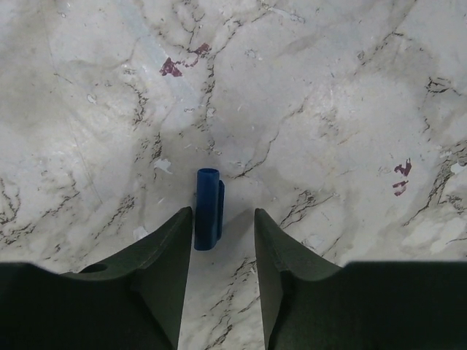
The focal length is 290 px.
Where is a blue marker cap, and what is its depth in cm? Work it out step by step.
Position in the image: (209, 187)
Edge pixels: (207, 249), (211, 168)
Size in the image = sqrt((211 - 207)^2 + (249 - 168)^2) = 81 px
Physical size: about 4.2 cm
Distance from the camera = focal length * physical size / size in the image = 290 * 4.2 / 81 = 15.0 cm
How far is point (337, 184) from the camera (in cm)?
15.8
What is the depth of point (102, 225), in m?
0.148
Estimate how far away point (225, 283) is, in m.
0.168
